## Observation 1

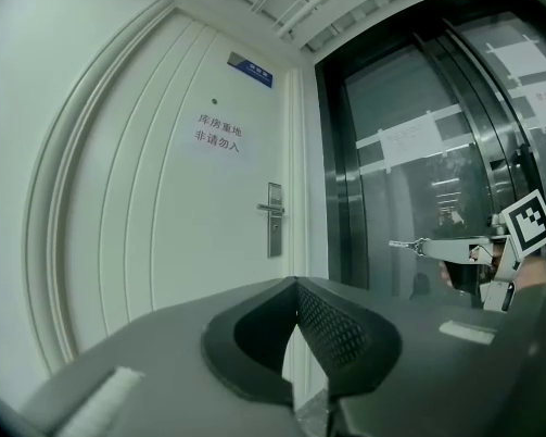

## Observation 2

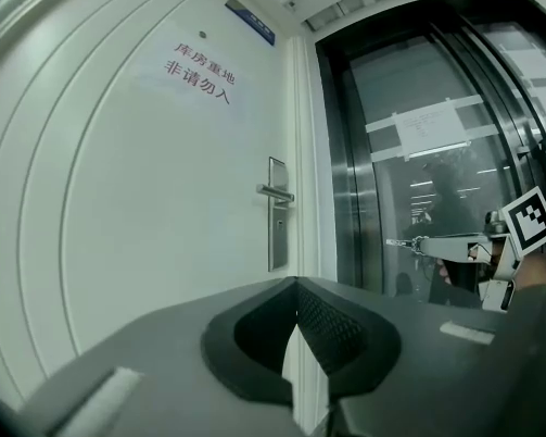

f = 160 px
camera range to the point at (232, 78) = 38.5 cm
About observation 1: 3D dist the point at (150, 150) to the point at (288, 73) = 102.6 cm
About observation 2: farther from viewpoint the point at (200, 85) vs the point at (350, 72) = the point at (350, 72)
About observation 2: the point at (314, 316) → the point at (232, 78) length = 57.2 cm
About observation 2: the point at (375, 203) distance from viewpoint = 71.0 cm
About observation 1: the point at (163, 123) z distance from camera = 48.8 cm
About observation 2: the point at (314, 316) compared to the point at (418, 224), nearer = the point at (314, 316)
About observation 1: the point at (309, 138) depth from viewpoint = 91.4 cm
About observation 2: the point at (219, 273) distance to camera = 35.1 cm
